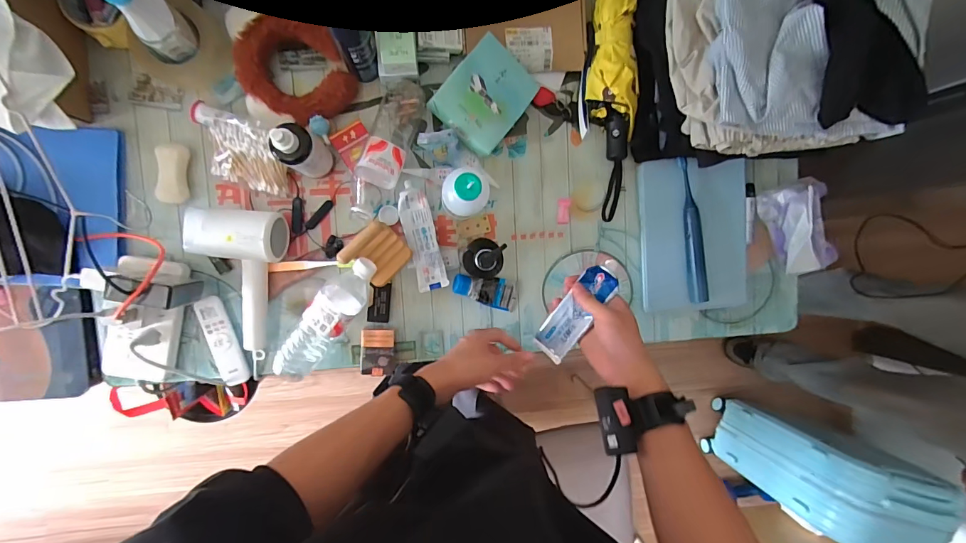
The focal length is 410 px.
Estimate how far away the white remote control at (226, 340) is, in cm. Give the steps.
Edge pixels: (205, 297), (239, 384)
True size across the view ≈ 14.8 cm
Size in pixels = sqrt((239 - 205)^2 + (384 - 297)^2) = 93 px
Distance from the camera = focal length * true size / size in pixels = 410 * 14.8 / 93 = 65.2 cm
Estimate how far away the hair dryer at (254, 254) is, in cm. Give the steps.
Edge pixels: (265, 210), (254, 375)
True size across the view ≈ 25.5 cm
Size in pixels = sqrt((265 - 254)^2 + (375 - 210)^2) = 165 px
Distance from the camera = focal length * true size / size in pixels = 410 * 25.5 / 165 = 63.4 cm
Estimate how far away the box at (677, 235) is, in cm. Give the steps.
Edge pixels: (692, 157), (692, 309)
True size across the view ≈ 26.8 cm
Size in pixels = 309 - 157 = 152 px
Distance from the camera = focal length * true size / size in pixels = 410 * 26.8 / 152 = 72.3 cm
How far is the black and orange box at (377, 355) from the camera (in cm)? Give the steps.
Edge pixels: (377, 327), (377, 376)
True size across the view ≈ 8.2 cm
Size in pixels = 376 - 327 = 49 px
Distance from the camera = focal length * true size / size in pixels = 410 * 8.2 / 49 = 68.6 cm
